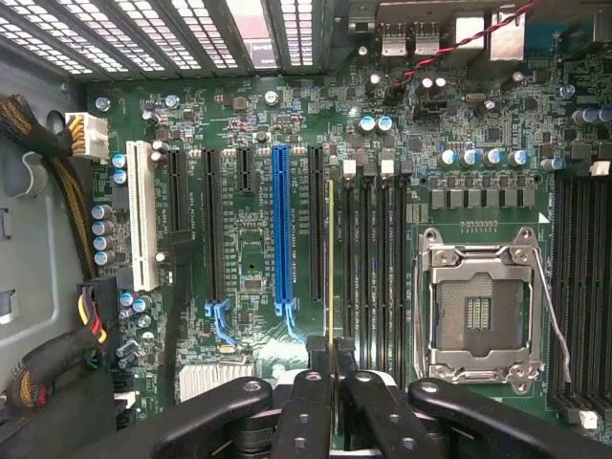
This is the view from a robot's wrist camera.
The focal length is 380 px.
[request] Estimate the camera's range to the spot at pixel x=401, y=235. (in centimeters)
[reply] 22 cm
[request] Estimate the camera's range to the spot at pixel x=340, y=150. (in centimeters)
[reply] 22 cm
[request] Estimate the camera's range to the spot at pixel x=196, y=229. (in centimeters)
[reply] 23 cm
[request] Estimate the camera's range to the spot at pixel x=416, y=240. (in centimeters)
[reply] 22 cm
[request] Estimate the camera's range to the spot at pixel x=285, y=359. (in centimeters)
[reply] 23 cm
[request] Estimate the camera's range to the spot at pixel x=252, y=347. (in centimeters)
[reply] 23 cm
